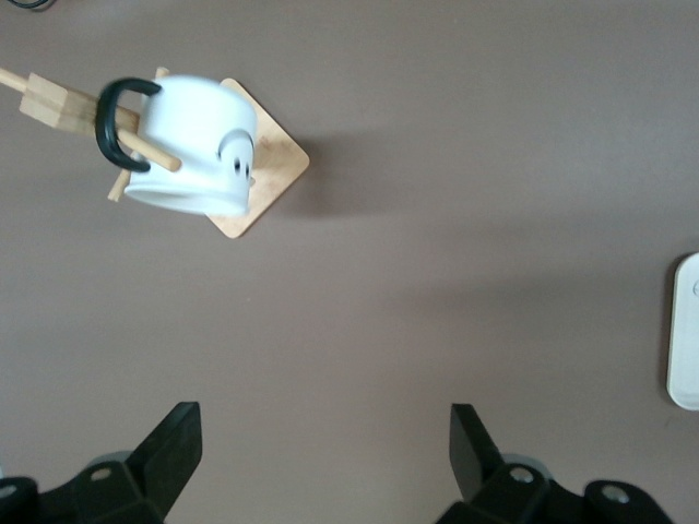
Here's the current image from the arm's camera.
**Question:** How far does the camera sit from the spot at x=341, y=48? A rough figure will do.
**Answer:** Around 0.56 meters.

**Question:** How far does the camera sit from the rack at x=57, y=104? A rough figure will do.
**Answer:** Around 0.26 meters.

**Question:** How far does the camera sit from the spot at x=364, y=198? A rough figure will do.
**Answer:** Around 0.59 meters.

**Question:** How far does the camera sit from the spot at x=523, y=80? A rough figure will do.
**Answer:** Around 0.55 meters.

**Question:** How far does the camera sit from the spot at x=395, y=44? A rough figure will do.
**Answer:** Around 0.56 meters.

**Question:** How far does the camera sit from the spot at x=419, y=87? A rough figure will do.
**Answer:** Around 0.56 meters.

